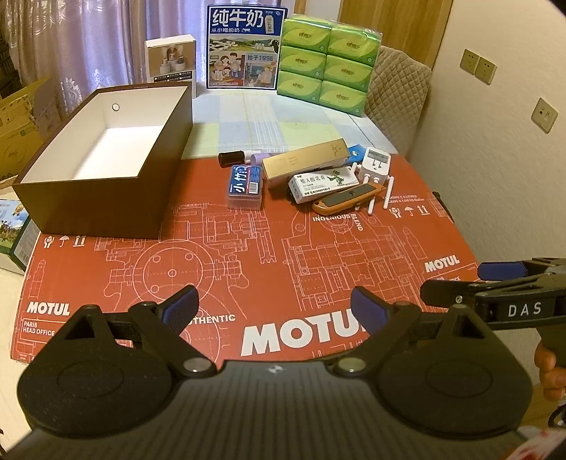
Checking: how far is the spot at 357,236 from the spot at 203,348 (cm)? -> ~28.4cm.
What's the distance to the spot at 203,348 from the camera position (cm)? -> ~27.3cm.
Camera-to-red MOTUL mat @ 247,268 range (cm)? -> ~35.3cm.
From the camera's point of view, how much farther is the spot at 393,64 than the orange utility knife @ 348,199 (cm)? -> ~35.6cm.
Camera distance of the spot at 290,315 (cm)? -> ~31.4cm.
Which has the larger depth value, the spot at 357,236 or the spot at 180,144? -> The spot at 180,144.
Depth reading at the spot at 360,223 (cm)? -> ~43.2cm.
